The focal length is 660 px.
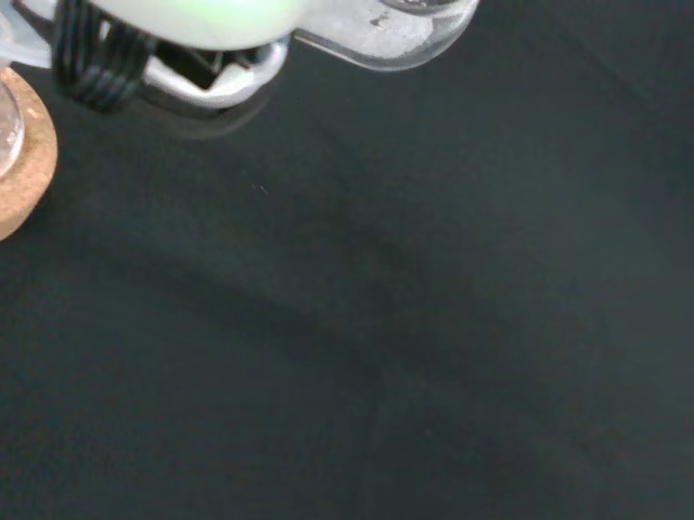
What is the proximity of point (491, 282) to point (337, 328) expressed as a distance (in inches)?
5.69

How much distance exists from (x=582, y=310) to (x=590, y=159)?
0.160m

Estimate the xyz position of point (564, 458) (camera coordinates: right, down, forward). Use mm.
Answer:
(143, 132, 445)

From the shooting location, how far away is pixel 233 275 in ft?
1.091

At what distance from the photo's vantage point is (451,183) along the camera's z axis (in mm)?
467

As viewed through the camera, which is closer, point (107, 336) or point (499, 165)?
point (107, 336)

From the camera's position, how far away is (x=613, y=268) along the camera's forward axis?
0.565 m

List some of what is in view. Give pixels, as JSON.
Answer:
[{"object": "cork ring", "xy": [22, 163]}]

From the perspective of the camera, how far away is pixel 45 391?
0.263 meters

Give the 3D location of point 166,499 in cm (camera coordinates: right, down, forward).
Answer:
(-7.6, 10.0, 27.8)

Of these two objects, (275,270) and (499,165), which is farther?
(499,165)

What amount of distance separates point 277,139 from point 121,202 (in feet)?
0.343

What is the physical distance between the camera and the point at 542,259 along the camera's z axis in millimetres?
506

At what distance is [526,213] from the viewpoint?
513 millimetres

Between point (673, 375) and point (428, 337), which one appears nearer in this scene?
point (428, 337)

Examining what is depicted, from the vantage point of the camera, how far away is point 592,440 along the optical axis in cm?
47.0

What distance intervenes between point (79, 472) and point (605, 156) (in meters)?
0.531

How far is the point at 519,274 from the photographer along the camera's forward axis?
482mm
